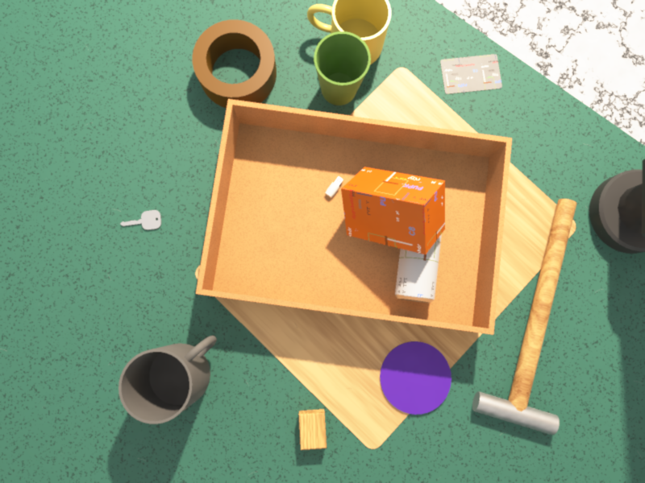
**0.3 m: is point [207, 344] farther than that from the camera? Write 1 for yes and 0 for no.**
1

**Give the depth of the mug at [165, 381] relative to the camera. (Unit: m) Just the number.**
0.741

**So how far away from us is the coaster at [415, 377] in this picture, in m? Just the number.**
0.746

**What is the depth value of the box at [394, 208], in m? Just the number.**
0.664

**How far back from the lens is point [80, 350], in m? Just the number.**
0.748

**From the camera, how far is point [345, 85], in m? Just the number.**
0.704

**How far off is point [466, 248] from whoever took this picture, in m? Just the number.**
0.772

